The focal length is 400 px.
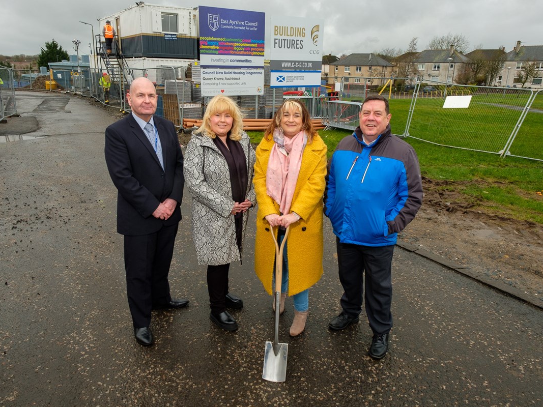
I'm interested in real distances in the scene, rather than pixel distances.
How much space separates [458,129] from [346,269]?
33.2 ft

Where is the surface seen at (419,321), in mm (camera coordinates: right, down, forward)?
(1314, 1045, 3552)

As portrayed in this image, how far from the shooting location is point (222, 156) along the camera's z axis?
10.0 feet

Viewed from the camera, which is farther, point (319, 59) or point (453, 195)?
point (319, 59)

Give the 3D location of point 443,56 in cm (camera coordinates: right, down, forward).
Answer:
(3362, -2879, 7819)

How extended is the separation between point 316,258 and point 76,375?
6.31 feet

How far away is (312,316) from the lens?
12.0 ft

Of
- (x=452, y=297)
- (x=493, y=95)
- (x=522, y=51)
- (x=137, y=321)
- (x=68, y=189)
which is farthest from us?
(x=522, y=51)

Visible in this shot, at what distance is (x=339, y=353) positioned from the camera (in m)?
3.15

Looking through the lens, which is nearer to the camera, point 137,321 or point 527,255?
point 137,321

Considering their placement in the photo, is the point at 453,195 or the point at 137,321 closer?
the point at 137,321

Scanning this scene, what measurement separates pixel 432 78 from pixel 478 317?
80.9 m

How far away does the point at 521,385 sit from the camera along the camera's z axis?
9.15 feet

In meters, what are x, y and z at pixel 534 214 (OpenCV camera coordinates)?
(4.00, 0.17, 6.06)

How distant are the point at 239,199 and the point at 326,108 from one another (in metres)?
11.6

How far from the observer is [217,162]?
10.0 feet

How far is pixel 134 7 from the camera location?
25.0 m

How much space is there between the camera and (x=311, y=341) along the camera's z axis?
3.29 metres

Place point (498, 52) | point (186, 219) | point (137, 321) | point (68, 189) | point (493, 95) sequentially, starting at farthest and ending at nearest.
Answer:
1. point (498, 52)
2. point (493, 95)
3. point (68, 189)
4. point (186, 219)
5. point (137, 321)

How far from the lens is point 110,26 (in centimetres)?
2530

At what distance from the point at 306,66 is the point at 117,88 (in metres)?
13.2

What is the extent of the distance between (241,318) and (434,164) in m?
7.14

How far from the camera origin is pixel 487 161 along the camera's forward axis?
963 cm
